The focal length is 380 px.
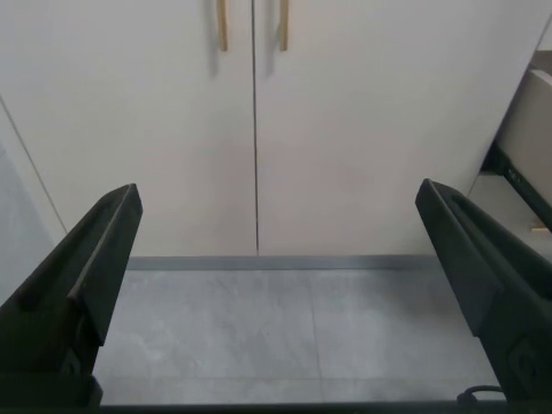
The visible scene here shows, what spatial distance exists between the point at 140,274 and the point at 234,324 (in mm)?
280

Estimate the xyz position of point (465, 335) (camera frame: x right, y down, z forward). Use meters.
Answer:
(0.419, 0.286, 0.856)

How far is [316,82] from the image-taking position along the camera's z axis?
0.570 meters

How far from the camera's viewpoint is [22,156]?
617 millimetres

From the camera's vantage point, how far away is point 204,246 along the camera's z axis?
82.3 centimetres

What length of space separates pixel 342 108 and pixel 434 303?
22.23 inches

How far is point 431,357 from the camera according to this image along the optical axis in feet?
2.706

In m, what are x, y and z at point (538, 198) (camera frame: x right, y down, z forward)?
(0.400, -0.013, 0.595)

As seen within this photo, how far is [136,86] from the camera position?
55.1 cm

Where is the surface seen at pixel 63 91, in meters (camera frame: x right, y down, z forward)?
(-0.322, -0.175, 0.547)

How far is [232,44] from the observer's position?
521 mm

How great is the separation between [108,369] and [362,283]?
618mm

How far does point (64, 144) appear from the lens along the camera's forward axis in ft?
2.003

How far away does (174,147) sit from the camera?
632 millimetres

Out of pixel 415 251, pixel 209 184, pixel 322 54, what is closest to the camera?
pixel 322 54

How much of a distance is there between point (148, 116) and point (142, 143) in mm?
55

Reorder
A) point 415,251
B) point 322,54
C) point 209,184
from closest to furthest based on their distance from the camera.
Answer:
point 322,54 < point 209,184 < point 415,251

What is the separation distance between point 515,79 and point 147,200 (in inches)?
25.54

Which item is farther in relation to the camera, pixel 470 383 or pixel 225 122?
pixel 470 383

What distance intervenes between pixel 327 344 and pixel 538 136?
0.557 metres

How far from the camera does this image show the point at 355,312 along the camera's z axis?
891mm

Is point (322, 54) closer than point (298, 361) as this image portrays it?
Yes

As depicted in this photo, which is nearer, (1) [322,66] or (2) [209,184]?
(1) [322,66]
